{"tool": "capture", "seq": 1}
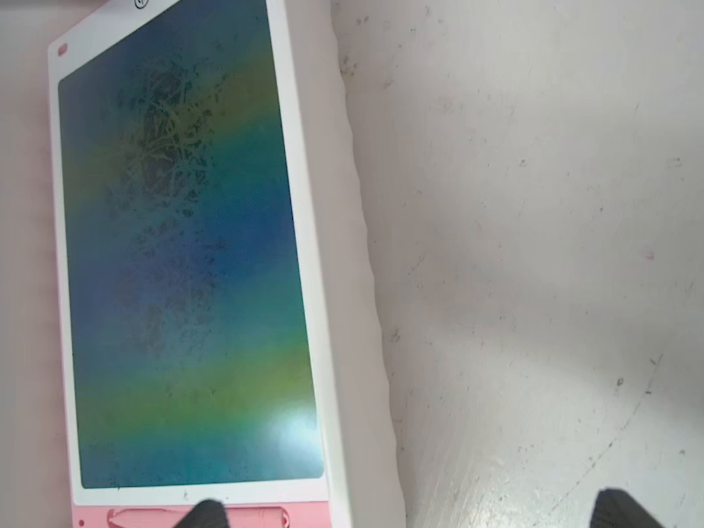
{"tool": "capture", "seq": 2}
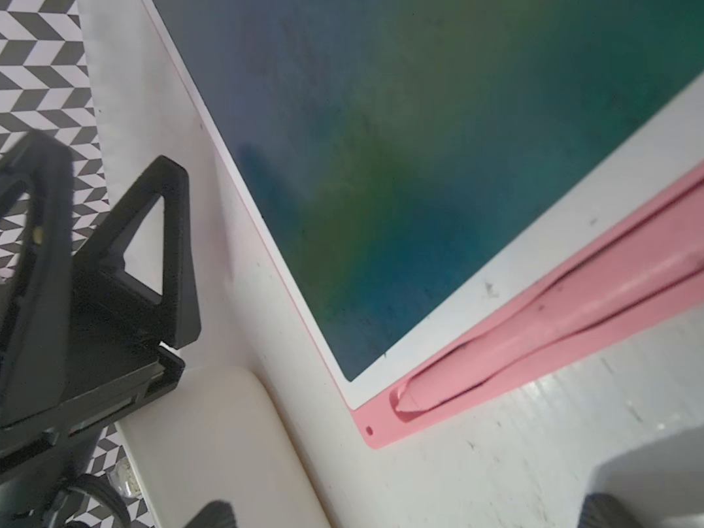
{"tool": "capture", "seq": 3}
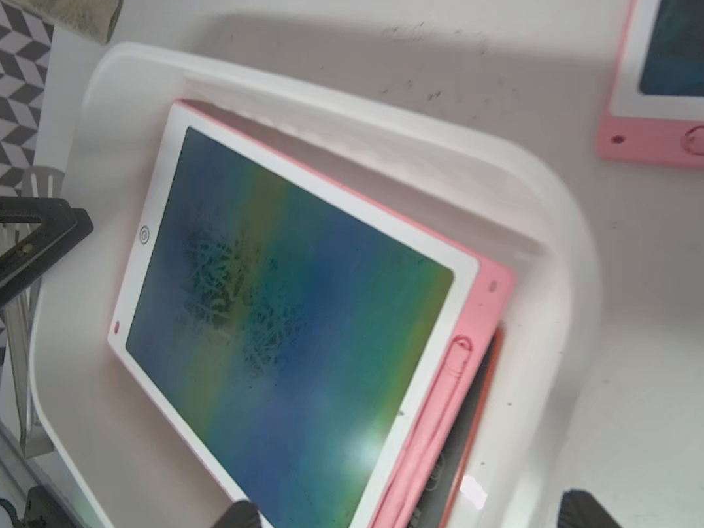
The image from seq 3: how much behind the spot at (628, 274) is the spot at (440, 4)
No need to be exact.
Approximately 6 centimeters
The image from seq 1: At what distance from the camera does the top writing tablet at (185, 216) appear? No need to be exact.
Approximately 21 centimeters
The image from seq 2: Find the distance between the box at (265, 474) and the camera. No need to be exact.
Approximately 23 centimeters
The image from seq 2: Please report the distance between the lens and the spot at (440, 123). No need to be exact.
Approximately 8 centimeters
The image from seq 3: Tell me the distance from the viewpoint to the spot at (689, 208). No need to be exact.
Approximately 17 centimeters
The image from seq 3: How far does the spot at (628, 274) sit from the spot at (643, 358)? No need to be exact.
Approximately 3 centimeters
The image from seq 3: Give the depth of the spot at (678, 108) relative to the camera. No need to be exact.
Approximately 17 centimeters
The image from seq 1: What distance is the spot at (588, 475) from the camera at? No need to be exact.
Approximately 16 centimeters
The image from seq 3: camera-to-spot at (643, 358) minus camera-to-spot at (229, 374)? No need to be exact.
Approximately -8 centimeters
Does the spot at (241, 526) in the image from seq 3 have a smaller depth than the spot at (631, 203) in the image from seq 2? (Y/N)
N
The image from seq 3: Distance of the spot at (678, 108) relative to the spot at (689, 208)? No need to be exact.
Approximately 4 centimeters
